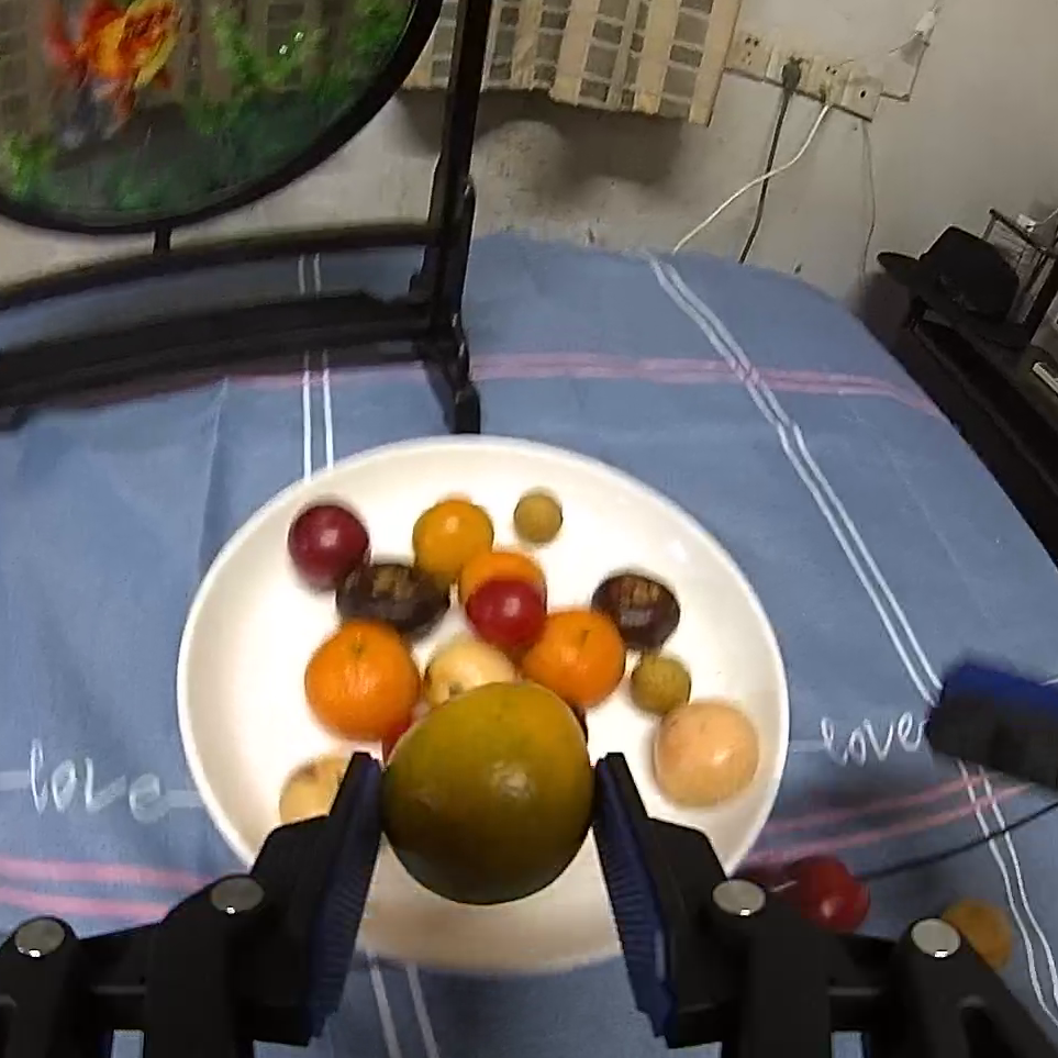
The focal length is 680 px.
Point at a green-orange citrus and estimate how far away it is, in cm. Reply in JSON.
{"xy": [491, 793], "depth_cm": 10.6}
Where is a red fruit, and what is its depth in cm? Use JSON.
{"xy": [832, 888], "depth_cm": 22.0}
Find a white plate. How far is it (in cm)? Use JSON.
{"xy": [264, 602], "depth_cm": 28.9}
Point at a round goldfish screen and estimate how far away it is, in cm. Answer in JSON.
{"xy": [156, 65], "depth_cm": 22.8}
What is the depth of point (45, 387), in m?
0.346
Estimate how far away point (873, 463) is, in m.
0.418
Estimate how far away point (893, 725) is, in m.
0.299
